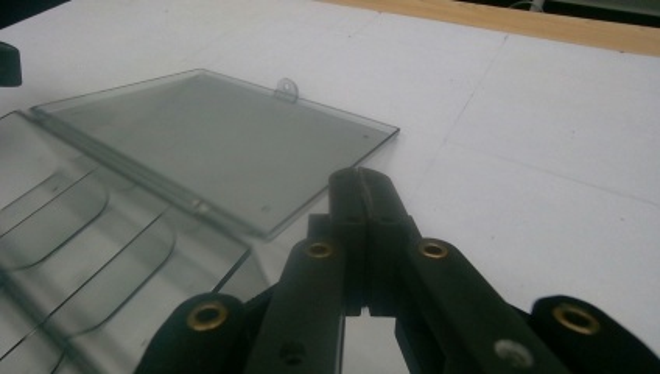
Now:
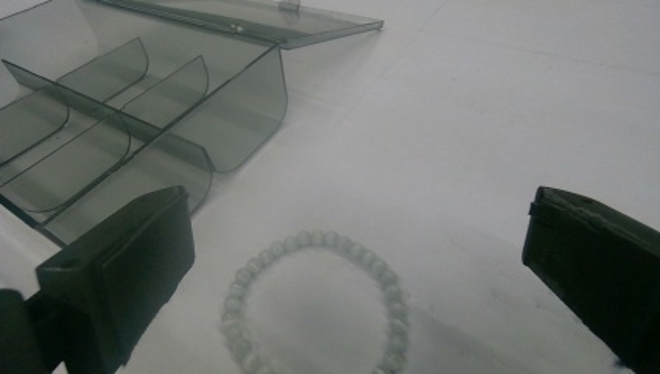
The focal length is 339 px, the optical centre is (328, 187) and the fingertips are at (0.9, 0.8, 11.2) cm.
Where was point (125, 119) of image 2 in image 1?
[54, 336]
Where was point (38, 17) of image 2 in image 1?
out of view
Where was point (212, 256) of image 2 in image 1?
out of view
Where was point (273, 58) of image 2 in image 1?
[248, 269]
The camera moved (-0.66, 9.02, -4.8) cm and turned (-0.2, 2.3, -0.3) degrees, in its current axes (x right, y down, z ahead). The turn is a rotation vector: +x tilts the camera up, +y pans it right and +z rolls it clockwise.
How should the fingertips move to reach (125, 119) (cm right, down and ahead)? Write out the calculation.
Same point in image 1: (54, 336)
Lens distortion: small
Corrected for the turn = (54, 336) rotated by (0.2, -2.3, 0.3) degrees = (30, 338)
Shift in y = 338 - 119 = 219 px
Pixels from centre = 338 - 187 = 151 px
Depth = (focal length * move down - pixels from centre * move ahead) / shift = (339 * 9.02 - 151 * (-4.8)) / 219 = (3057.78 - (-724.8)) / 219 = 3782.58 / 219 = 17.3 cm
Right of the camera = (x - centre x) * depth / focal length = (125 - 328) * 17.3 / 339 = -10.4 cm
Down from the camera = (y - centre y) * depth / focal length = (119 - 187) * 17.3 / 339 = -3.5 cm
From the fingertips = (right, down, depth) - fingertips = (-10.4, -3.5, 17.3) - (0.9, 0.8, 11.2) = (-11.3, -4.3, 6.1) cm
Would the fingertips close on that exact spot? no
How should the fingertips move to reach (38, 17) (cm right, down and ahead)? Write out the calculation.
Same point in image 1: out of view, so can't triangulate
Depth: about 21.9 cm
Right of the camera: about -18.9 cm
Down from the camera: about -11.1 cm
From the fingertips = (right, down, depth) - fingertips = (-18.9, -11.1, 21.9) - (0.9, 0.8, 11.2) = (-19.8, -11.9, 10.7) cm
Would the fingertips close on that exact spot? no
